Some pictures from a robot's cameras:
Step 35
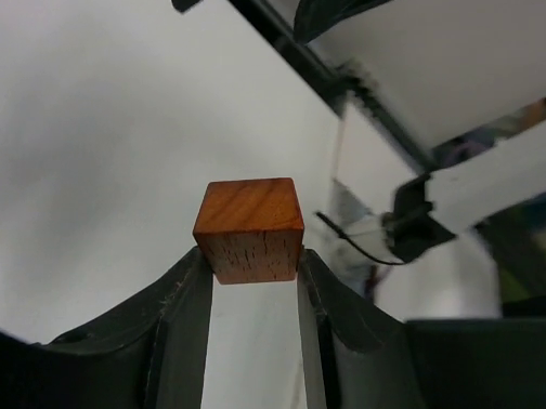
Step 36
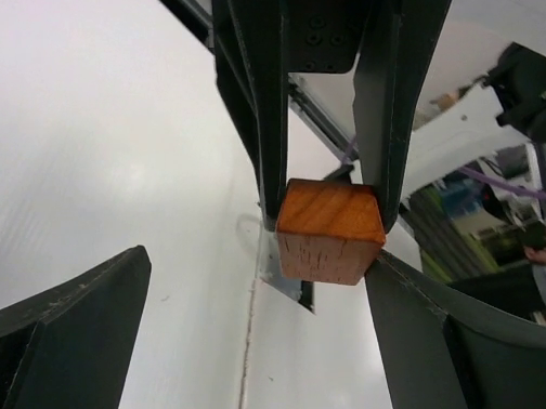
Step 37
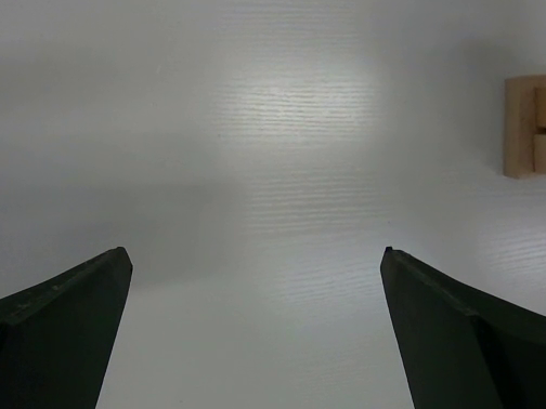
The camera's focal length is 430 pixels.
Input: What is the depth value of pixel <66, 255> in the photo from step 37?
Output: approximately 26.6 cm
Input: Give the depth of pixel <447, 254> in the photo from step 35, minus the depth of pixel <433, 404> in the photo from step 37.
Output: 79.6 cm
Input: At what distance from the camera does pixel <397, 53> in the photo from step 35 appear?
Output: approximately 85.5 cm
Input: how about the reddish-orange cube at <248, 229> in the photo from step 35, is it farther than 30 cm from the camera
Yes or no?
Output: no
